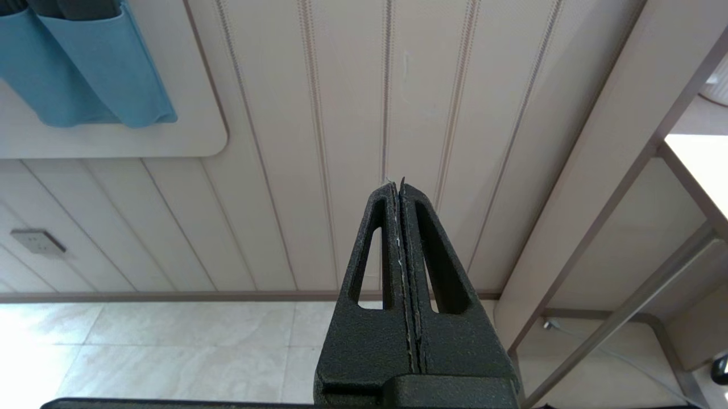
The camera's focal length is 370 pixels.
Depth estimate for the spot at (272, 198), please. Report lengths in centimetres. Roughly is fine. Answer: It's roughly 83 cm from the lens.
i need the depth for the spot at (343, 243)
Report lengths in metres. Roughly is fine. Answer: Looks like 0.95 m.
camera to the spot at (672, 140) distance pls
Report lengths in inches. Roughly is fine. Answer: I'd estimate 19 in.
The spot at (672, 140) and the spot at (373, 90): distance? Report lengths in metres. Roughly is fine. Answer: Just about 0.43 m.
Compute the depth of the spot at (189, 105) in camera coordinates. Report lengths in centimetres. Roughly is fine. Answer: Estimated at 64 cm.
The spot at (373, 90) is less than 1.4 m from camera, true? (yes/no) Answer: Yes
